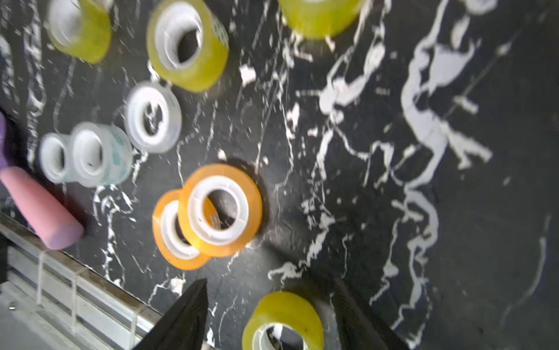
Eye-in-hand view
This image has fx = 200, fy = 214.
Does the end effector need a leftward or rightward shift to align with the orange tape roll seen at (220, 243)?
left
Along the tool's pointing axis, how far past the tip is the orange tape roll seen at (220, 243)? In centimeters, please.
3.0 centimeters
